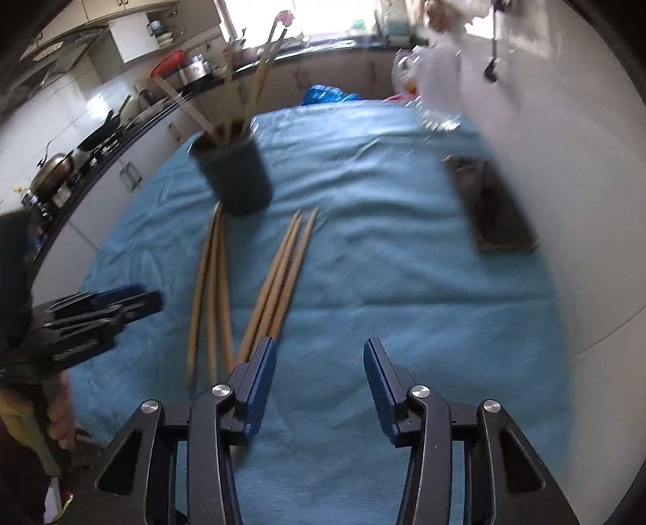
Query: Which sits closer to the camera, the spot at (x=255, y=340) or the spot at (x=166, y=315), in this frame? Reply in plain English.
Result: The nearer one is the spot at (x=255, y=340).
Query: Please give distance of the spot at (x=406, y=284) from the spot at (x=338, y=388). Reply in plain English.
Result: It's about 10.0 cm.
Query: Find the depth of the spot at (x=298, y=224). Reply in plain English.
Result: Roughly 26.1 cm from the viewpoint.
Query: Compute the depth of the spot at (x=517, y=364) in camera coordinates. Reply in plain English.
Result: 13.9 cm or so.
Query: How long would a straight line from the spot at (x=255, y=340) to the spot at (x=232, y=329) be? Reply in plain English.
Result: Around 2.9 cm, point to point.
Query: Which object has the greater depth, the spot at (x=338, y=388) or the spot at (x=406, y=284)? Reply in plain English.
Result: That's the spot at (x=406, y=284).
